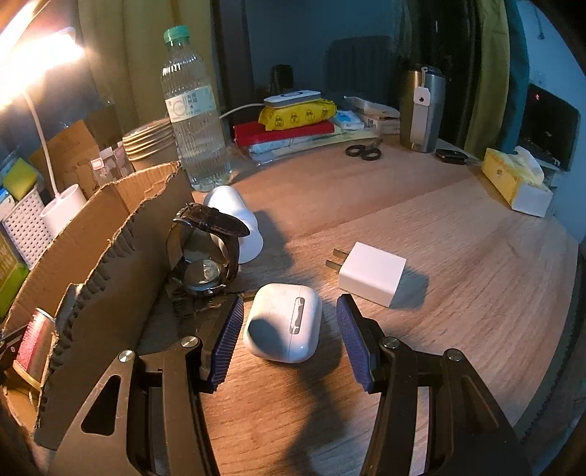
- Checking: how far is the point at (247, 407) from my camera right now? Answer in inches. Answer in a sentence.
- The point at (247, 407) sits 4.1 inches from the camera.
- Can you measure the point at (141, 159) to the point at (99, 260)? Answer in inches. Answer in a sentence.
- Between the point at (141, 159) and the point at (99, 260), the distance is 7.5 inches.
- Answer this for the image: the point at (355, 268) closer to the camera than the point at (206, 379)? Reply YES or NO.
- NO
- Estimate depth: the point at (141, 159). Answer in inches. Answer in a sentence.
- The point at (141, 159) sits 8.9 inches from the camera.
